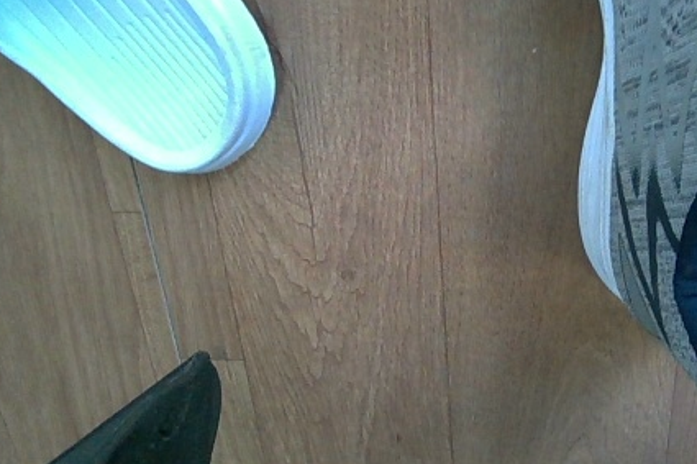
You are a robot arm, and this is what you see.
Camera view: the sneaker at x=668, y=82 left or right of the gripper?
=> Right.
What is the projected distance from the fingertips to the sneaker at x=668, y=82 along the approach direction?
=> 9.2 centimeters.
